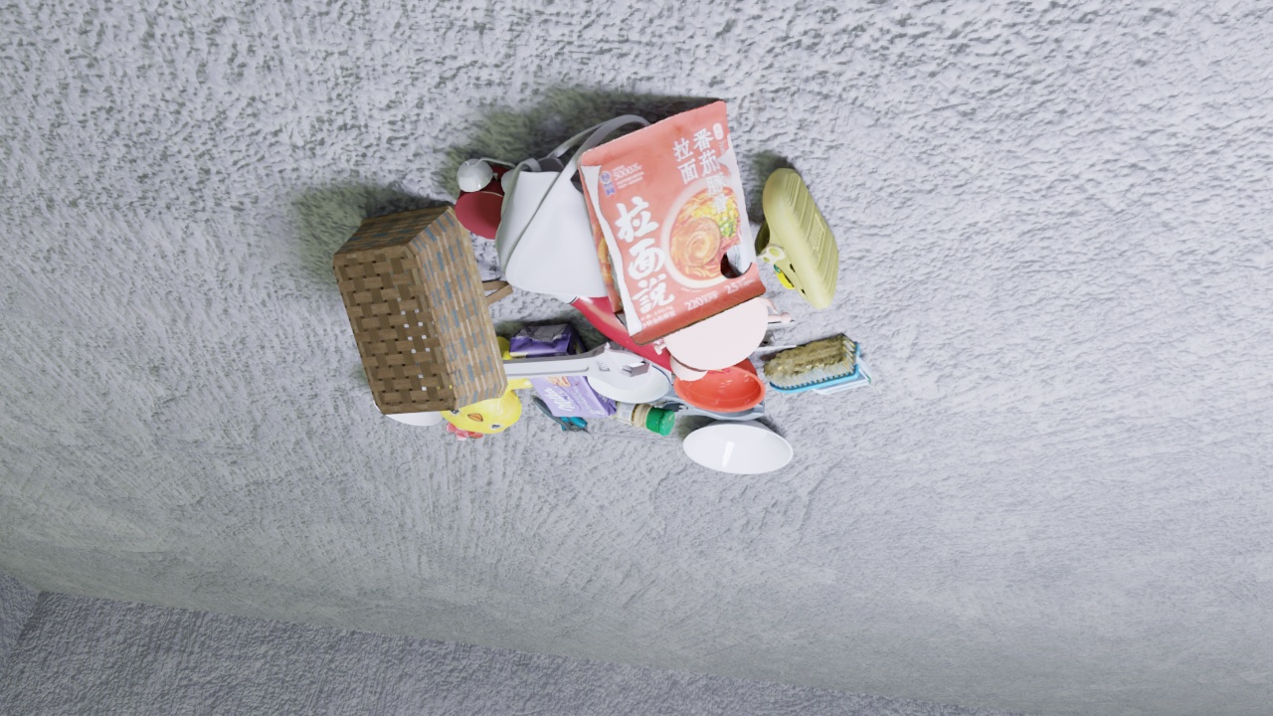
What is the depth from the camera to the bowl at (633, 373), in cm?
128.1
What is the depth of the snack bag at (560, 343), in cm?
132.8
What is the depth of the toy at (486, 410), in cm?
137.7
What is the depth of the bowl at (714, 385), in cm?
129.7
